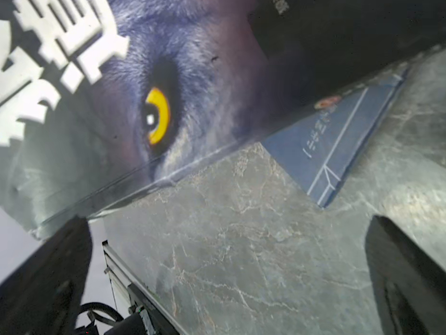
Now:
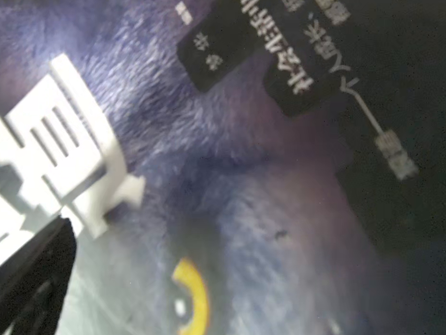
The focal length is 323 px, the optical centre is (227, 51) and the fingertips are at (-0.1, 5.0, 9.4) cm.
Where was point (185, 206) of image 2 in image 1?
[156, 52]
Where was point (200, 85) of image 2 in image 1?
out of view
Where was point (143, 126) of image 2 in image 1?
out of view
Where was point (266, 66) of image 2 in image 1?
out of view
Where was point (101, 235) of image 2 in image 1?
[97, 81]
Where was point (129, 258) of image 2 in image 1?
[116, 94]
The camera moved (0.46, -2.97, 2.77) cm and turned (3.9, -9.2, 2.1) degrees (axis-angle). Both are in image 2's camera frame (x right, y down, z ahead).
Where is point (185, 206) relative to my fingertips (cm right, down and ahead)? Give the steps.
In image 1: (156, 52)
Lens distortion: small
Corrected for the turn = (156, 52) rotated by (-3.9, 9.2, -2.1) degrees = (209, 75)
Parallax in y = 75 − 206 = -131 px
Pixels from centre = 75 − 51 = 24 px
Depth = (focal length × move down − pixels from centre × move ahead) / parallax = (323 × (-2.97) − 24 × 2.77) / (-131) = (-959.31 − 66.48) / (-131) = -1025.79 / (-131) = 7.8 cm
Right of the camera ≈ -1.0 cm
Down from the camera ≈ 3.5 cm
Offset = (right, down, depth) − fingertips = (-1.0, 3.5, 7.8) − (-0.1, 5.0, 9.4) = (-0.9, -1.5, -1.6) cm
Would the fingertips close on that exact spot? no
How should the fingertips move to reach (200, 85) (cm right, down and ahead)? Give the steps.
In image 1: out of view, so can't triangulate
Depth by eye ≈ 8.1 cm
Right of the camera = (x − centre x) × depth / focal length = (200 − 227) × 8.1 / 323 = -0.7 cm
Down from the camera = (y − centre y) × depth / focal length = (85 − 51) × 8.1 / 323 = 0.9 cm
Offset = (right, down, depth) − fingertips = (-0.7, 0.9, 8.1) − (-0.1, 5.0, 9.4) = (-0.6, -4.1, -1.3) cm
Would the fingertips close on that exact spot? no
